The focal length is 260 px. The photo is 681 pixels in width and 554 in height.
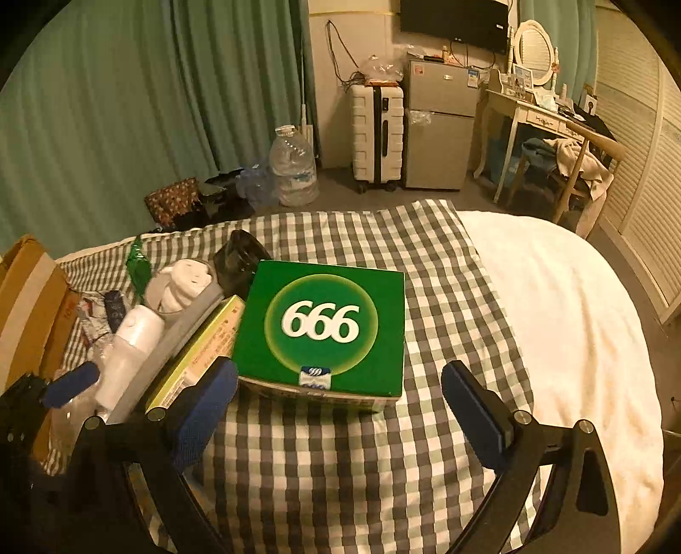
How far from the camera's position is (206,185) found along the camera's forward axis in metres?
1.544

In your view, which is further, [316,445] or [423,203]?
[423,203]

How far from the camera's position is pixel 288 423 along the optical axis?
0.170 meters

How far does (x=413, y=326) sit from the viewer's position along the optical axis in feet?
0.698

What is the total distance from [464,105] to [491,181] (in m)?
0.684

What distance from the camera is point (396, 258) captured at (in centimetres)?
25.7

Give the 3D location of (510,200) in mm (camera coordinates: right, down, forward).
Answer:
(1072, -537, 1349)

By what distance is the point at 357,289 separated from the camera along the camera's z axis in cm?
15.0

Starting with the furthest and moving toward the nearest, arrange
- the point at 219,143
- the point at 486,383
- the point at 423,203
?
the point at 219,143 → the point at 423,203 → the point at 486,383

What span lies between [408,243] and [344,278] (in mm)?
138

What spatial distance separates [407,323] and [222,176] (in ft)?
6.897

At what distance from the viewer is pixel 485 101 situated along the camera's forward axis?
1.195 meters

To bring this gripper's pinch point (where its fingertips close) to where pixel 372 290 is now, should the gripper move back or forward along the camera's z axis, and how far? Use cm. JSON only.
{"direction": "forward", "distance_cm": 2.0}

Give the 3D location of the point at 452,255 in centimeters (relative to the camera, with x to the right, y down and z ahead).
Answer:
(11.3, -3.0, 24.8)

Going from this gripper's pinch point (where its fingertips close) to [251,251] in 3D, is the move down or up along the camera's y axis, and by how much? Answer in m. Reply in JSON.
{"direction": "up", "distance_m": 0.068}

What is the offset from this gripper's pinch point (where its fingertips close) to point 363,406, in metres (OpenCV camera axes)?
(0.013, 0.041, 0.027)

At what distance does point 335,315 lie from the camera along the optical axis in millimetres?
142

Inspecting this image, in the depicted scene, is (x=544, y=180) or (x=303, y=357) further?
(x=544, y=180)

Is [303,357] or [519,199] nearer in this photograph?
[303,357]

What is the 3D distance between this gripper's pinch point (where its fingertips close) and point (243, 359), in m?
0.054

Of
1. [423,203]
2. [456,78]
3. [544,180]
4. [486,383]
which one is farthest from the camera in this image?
[544,180]

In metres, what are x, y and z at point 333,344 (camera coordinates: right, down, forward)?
(-0.004, 0.030, 0.133)

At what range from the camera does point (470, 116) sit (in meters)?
1.095

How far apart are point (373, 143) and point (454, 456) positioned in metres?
1.432

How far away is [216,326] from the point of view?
0.543 feet

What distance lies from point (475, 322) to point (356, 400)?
5.33 inches

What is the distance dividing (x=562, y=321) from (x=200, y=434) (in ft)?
0.983
